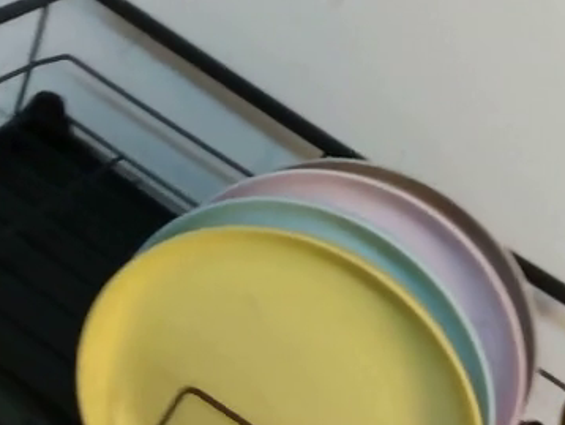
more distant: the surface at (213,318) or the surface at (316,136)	The surface at (316,136).
